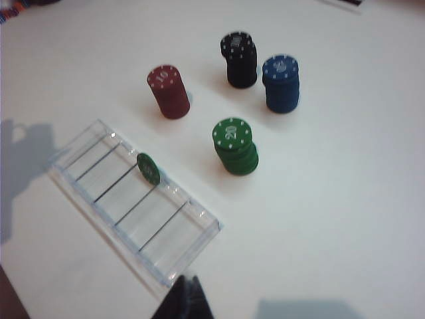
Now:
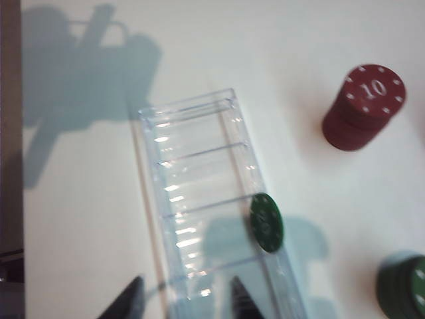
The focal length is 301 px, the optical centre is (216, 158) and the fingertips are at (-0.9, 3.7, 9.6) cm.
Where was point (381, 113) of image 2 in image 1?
[170, 83]
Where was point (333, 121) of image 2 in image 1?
[161, 104]
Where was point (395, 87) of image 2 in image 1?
[172, 70]
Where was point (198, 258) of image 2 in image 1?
[120, 211]
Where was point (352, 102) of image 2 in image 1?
[155, 87]
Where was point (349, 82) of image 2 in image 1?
[149, 80]
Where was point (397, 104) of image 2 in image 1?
[176, 76]
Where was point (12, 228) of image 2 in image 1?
out of view
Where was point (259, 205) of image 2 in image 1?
[140, 163]
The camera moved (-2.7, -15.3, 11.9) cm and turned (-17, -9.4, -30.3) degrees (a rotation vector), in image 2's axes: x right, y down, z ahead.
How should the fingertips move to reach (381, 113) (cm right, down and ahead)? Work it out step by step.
In image 1: (170, 83)
Lens distortion: small
With the camera's turn undone = (170, 83) rotated by (17, 9.4, 30.3) degrees = (290, -20)
Disparity in y = -20 − 113 = -133 px
Pixels from centre = -20 − 158 = -178 px
Depth = (focal length × move down − pixels from centre × move ahead) ÷ disparity = (301 × (-15.3) − (-178) × 11.9) ÷ (-133) = (-4605.3 − (-2118.2)) ÷ (-133) = -2487.1 ÷ (-133) = 18.7 cm
Right of the camera = (x − centre x) × depth ÷ focal length = (381 − 216) × 18.7 ÷ 301 = 10.3 cm
Down from the camera = (y − centre y) × depth ÷ focal length = (113 − 158) × 18.7 ÷ 301 = -2.8 cm
From the fingertips = (right, down, depth) − fingertips = (10.3, -2.8, 18.7) − (-0.9, 3.7, 9.6) = (11.2, -6.5, 9.1) cm
If I closed now, would that point be between the fingertips? no
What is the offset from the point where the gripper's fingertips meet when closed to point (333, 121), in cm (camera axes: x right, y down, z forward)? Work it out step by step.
In image 1: (161, 104)
Lens distortion: small
With the camera's turn undone = (161, 104) rotated by (17, 9.4, 30.3) degrees = (269, -2)
Disparity in y = -2 − 121 = -123 px
Pixels from centre = -2 − 158 = -160 px
Depth = (focal length × move down − pixels from centre × move ahead) ÷ disparity = (301 × (-15.3) − (-160) × 11.9) ÷ (-123) = (-4605.3 − (-1904)) ÷ (-123) = -2701.3 ÷ (-123) = 22.0 cm
Right of the camera = (x − centre x) × depth ÷ focal length = (333 − 216) × 22.0 ÷ 301 = 8.6 cm
Down from the camera = (y − centre y) × depth ÷ focal length = (121 − 158) × 22.0 ÷ 301 = -2.7 cm
From the fingertips = (right, down, depth) − fingertips = (8.6, -2.7, 22.0) − (-0.9, 3.7, 9.6) = (9.5, -6.4, 12.4) cm
If I closed now, would that point be between the fingertips? no
